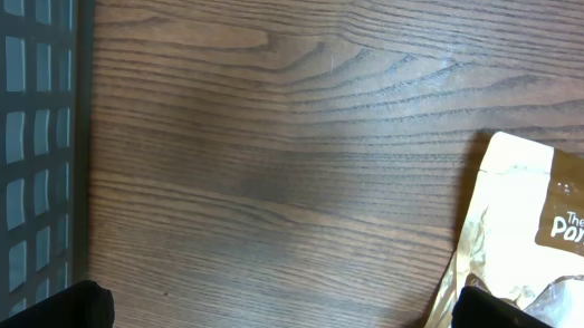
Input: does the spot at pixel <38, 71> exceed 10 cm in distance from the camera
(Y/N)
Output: Y.
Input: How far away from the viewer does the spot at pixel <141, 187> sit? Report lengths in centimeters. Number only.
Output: 29
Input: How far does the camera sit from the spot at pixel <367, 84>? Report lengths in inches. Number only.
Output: 10
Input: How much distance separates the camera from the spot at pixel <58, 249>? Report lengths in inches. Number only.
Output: 9
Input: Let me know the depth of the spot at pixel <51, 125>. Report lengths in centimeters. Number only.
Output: 21
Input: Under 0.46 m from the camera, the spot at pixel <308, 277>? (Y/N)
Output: Y.
